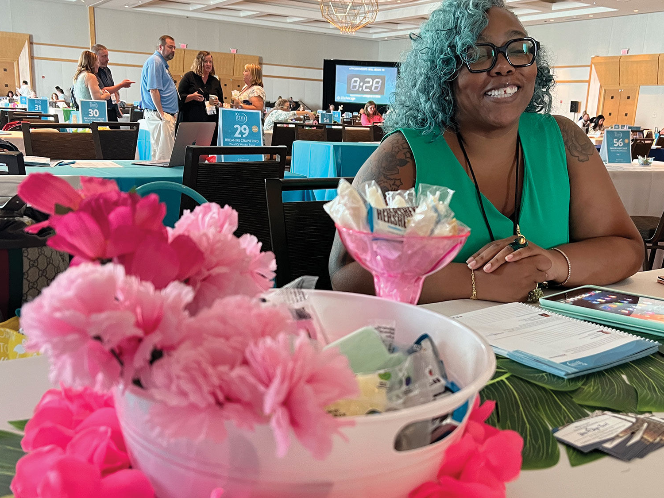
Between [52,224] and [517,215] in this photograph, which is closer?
[52,224]

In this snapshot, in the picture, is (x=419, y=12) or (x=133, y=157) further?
(x=419, y=12)

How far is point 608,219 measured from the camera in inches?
62.8

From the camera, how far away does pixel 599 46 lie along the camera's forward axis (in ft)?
54.2

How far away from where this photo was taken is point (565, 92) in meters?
17.9

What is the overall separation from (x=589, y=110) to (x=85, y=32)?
14734mm

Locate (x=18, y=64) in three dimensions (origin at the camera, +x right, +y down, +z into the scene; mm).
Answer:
(-8821, -5199, 17741)

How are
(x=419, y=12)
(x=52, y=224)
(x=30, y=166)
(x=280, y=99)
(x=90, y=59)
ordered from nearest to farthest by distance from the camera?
(x=52, y=224)
(x=30, y=166)
(x=90, y=59)
(x=280, y=99)
(x=419, y=12)

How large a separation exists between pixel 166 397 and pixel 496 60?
1.36 meters

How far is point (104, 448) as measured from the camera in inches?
16.9

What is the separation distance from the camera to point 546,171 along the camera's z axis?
63.7 inches

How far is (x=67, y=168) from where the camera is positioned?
314cm

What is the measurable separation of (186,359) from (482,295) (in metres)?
0.95

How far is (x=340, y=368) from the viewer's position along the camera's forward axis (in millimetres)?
311

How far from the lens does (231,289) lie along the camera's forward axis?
370 millimetres

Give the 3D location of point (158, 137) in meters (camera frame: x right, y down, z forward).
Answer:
(-1.45, -0.93, 5.22)

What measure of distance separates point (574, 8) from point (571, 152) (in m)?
15.6

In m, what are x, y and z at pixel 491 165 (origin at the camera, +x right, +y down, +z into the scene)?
(0.42, -0.22, 1.63)

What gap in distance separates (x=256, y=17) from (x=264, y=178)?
18.1 m

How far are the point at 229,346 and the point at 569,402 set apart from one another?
55 centimetres

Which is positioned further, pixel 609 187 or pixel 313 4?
pixel 313 4

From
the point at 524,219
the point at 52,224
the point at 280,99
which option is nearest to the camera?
the point at 52,224

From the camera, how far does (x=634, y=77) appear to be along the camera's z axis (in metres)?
15.9
